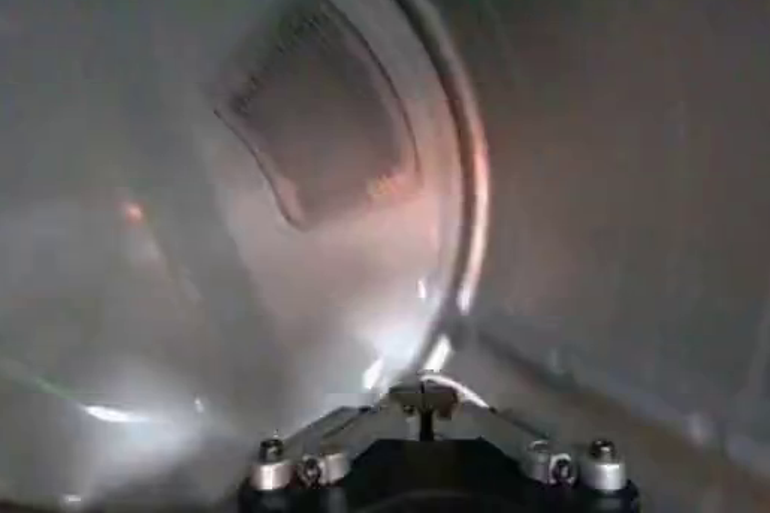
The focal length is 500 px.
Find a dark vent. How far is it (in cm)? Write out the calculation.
Pixel: (347, 160)
Edges: (260, 30), (375, 205)
Apparent size = √((375 − 260)² + (205 − 30)²) = 209 px
Actual size ≈ 21.7 cm
Distance from the camera = focal length × actual size ÷ apparent size = 500 × 21.7 ÷ 209 = 51.9 cm
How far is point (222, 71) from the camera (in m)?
0.485
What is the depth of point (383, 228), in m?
0.580
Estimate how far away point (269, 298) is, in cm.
55.8
